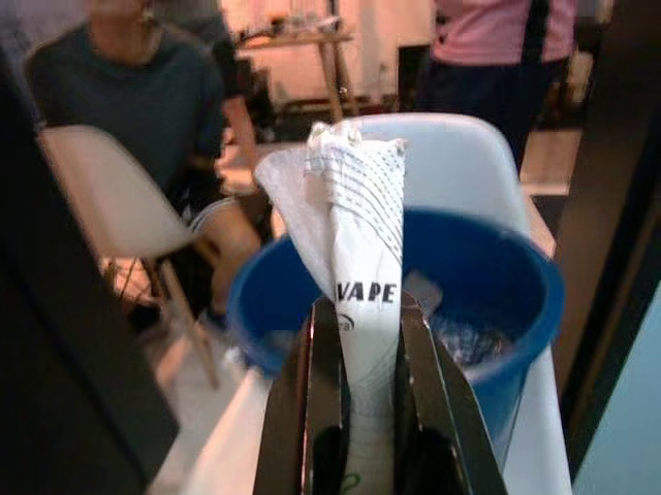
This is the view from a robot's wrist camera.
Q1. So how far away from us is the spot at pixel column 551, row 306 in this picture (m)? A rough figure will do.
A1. 0.31 metres

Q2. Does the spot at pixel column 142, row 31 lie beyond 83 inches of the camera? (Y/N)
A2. N

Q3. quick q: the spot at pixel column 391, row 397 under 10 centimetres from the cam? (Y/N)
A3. Y

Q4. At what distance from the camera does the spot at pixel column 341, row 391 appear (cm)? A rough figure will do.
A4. 7 centimetres

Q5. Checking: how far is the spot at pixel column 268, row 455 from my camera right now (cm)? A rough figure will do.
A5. 6 centimetres

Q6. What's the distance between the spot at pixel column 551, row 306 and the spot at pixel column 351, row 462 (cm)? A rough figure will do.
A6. 28 centimetres

